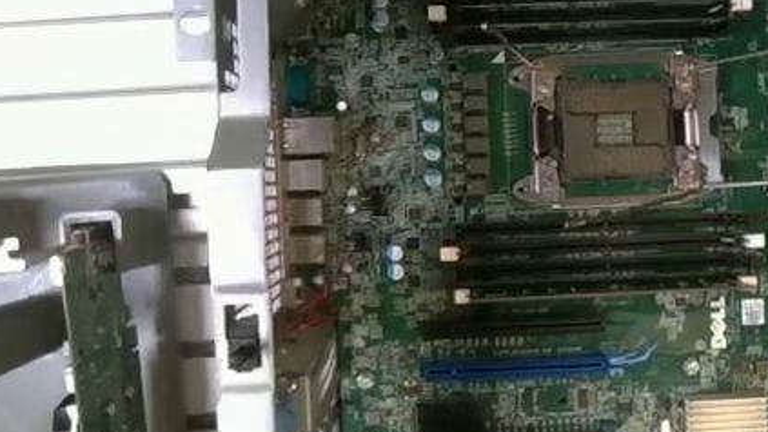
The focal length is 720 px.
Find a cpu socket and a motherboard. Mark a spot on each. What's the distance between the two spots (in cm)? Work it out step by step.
Cpu socket: at (620, 120), depth ≈ 35.4 cm
Motherboard: at (590, 178), depth ≈ 35.3 cm
Gap across the image ≈ 3.2 cm
Depth gap = 35.4 - 35.3 = 0.1 cm
Distance = √(gap across the image² + depth gap²) = √(3.2² + 0.1²) = 3.2 cm
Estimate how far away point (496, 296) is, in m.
0.327
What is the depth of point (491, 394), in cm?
35.8
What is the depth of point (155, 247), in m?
0.372
